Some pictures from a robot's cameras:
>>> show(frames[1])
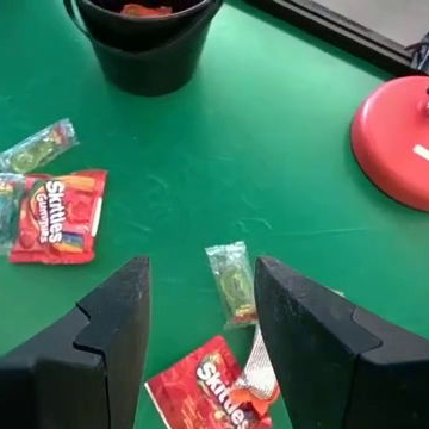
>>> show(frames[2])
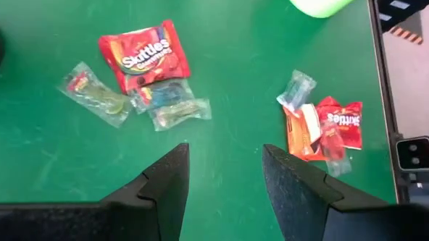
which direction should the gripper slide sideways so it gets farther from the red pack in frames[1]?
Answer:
right
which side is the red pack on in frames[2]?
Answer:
left
